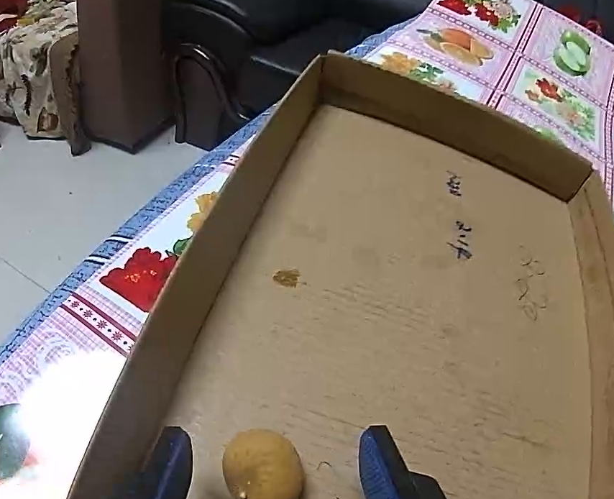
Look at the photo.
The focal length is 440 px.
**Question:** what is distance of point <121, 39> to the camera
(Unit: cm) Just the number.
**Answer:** 110.6

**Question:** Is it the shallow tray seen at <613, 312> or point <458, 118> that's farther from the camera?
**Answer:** point <458, 118>

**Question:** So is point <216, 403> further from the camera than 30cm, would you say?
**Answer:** no

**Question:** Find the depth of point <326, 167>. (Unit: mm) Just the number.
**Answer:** 254

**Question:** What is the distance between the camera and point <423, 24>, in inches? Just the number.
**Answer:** 17.5

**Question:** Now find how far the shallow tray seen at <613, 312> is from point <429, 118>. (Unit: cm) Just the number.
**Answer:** 17.0

